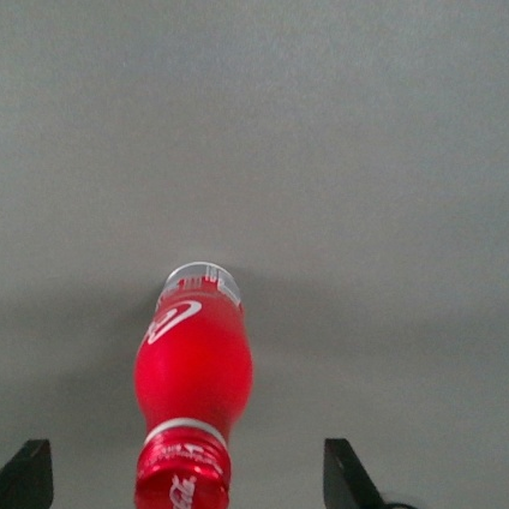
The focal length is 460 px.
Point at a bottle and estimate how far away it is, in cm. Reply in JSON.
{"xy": [195, 357], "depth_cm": 16.8}
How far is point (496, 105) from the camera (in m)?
0.270
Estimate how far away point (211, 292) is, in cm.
23.6
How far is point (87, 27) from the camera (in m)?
0.255
